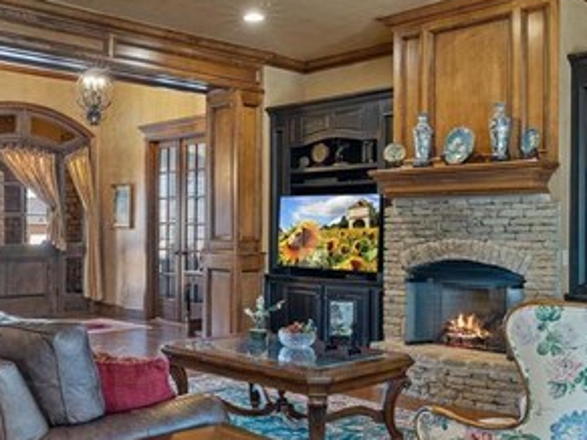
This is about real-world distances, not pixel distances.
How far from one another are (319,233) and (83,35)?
9.01 ft

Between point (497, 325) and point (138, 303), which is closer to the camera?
point (497, 325)

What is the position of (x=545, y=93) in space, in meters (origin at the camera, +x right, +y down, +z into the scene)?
(1.75, -0.87, 5.26)

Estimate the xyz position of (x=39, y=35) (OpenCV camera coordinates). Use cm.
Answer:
(-202, -146, 572)

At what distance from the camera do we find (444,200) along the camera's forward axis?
588cm

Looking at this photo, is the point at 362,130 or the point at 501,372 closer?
the point at 501,372

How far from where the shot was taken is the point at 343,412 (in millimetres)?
4174

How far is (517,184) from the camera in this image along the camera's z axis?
17.4 feet

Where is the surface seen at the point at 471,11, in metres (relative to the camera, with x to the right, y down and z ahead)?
(1.33, -1.57, 5.66)

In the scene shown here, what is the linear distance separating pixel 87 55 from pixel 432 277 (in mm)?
3375

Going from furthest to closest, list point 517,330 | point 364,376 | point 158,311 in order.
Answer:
point 158,311 → point 364,376 → point 517,330

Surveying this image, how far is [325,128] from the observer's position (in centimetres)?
707

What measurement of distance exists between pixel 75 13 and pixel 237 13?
131 centimetres

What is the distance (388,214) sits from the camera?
20.4 ft

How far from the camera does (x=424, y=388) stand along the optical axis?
18.2 feet

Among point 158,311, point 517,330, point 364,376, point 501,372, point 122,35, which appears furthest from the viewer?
point 158,311

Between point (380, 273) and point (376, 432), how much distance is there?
2.07 metres

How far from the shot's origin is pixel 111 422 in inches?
93.1

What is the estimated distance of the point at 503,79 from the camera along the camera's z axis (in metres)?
5.50

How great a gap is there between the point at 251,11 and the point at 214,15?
0.33 metres

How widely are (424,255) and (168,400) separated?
12.0 ft

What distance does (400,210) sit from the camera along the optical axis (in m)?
6.16

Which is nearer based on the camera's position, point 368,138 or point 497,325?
point 497,325
